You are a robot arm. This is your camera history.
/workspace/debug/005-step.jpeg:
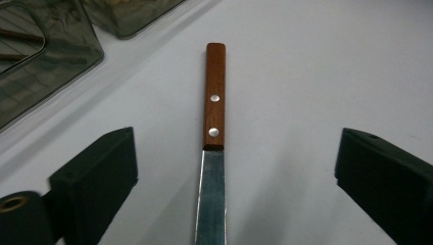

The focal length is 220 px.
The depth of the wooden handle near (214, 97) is 15.2cm.
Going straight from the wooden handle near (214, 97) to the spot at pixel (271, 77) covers 5.6cm.
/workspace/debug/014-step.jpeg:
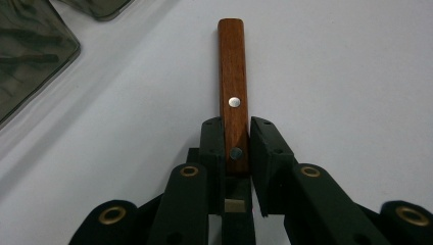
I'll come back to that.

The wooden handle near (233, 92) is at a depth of 9.8cm.
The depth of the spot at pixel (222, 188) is 7.2cm.
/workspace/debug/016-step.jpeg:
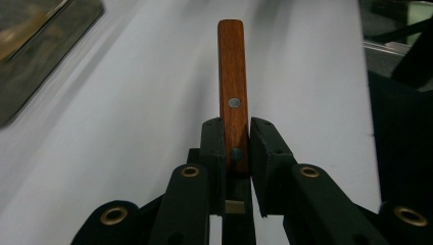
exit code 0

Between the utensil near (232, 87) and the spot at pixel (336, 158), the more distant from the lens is the spot at pixel (336, 158).
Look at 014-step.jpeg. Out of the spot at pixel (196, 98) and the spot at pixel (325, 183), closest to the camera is the spot at pixel (325, 183).
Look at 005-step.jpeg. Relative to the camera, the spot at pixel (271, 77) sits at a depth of 17.9cm.
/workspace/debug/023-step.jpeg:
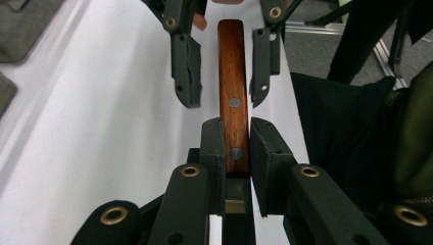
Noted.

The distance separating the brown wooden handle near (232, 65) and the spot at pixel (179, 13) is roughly 4.7cm.
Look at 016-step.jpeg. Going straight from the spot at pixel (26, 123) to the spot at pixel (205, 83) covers 13.6cm.
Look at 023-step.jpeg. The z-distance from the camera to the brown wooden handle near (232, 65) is 10.5cm.
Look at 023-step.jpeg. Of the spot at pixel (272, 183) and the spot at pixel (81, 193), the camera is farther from the spot at pixel (81, 193).
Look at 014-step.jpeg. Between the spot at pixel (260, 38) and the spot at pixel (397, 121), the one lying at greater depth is the spot at pixel (260, 38).
